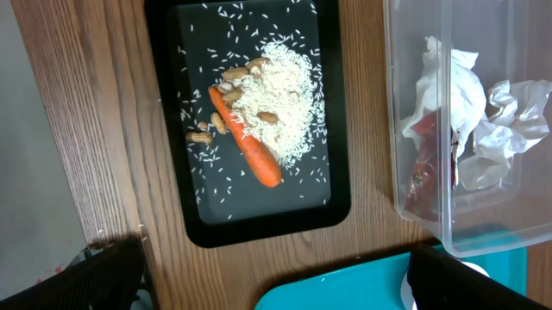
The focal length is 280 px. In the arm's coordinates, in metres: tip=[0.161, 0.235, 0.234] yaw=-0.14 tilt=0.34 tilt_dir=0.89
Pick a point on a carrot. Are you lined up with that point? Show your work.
Carrot: at (263, 164)
Going straight down, the gripper lands at: (239, 151)
Offset right in the image ≈ 0.026 m
Offset up in the image ≈ -0.012 m
Image right, in the arm's axes = (cos(yaw), sin(yaw)) = (cos(-0.14), sin(-0.14)) = (0.990, -0.140)
Image up, in the arm's axes = (-sin(yaw), cos(yaw)) = (0.140, 0.990)
Move = offset right × image right + offset up × image up = 0.026 × (0.990, -0.140) + (-0.012) × (0.140, 0.990) = (0.024, -0.016) m
New position = tip + move = (0.161, 0.235) + (0.024, -0.016) = (0.185, 0.219) m
Distance to move = √(0.024² + (-0.016)²) = 0.029 m
Lined up (within 0.02 m)? 0.029 ≥ 0.02, so no
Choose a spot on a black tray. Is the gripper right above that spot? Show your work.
Black tray: at (261, 212)
Going straight down, the gripper lands at: (239, 151)
Offset right in the image ≈ 0.027 m
Offset up in the image ≈ -0.076 m
Image right, in the arm's axes = (cos(yaw), sin(yaw)) = (cos(-0.14), sin(-0.14)) = (0.990, -0.140)
Image up, in the arm's axes = (-sin(yaw), cos(yaw)) = (0.140, 0.990)
Move = offset right × image right + offset up × image up = 0.027 × (0.990, -0.140) + (-0.076) × (0.140, 0.990) = (0.016, -0.079) m
New position = tip + move = (0.161, 0.235) + (0.016, -0.079) = (0.177, 0.156) m
Distance to move = √(0.016² + (-0.079)²) = 0.081 m
Lined up (within 0.02 m)? 0.081 ≥ 0.02, so no
